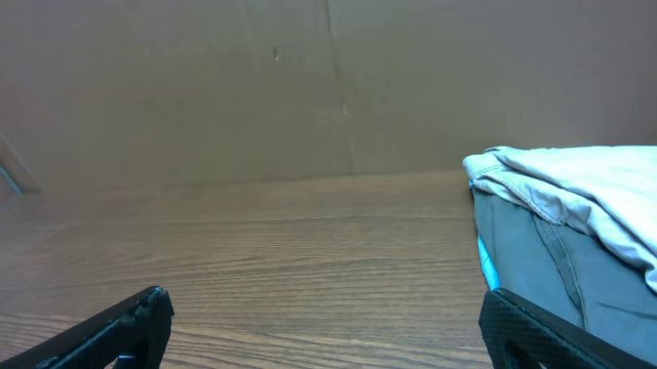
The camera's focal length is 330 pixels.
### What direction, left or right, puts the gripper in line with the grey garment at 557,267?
Right for the grey garment at 557,267.

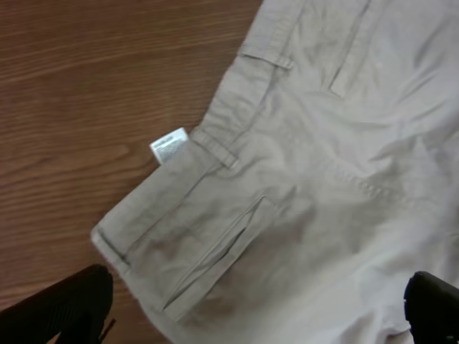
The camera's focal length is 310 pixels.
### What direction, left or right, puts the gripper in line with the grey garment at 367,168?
Right for the grey garment at 367,168.

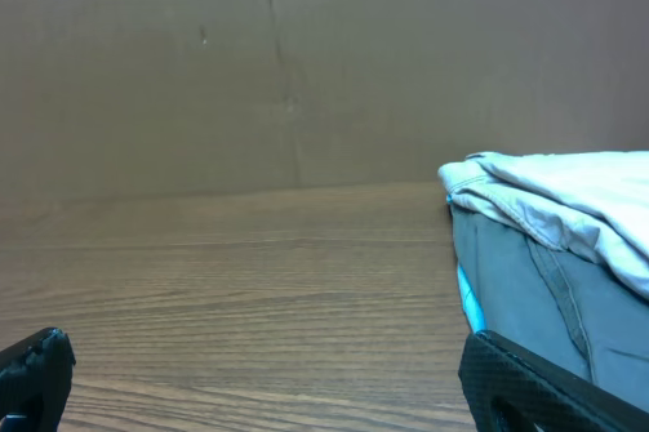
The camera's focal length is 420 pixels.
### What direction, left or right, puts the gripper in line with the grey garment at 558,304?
Right for the grey garment at 558,304.

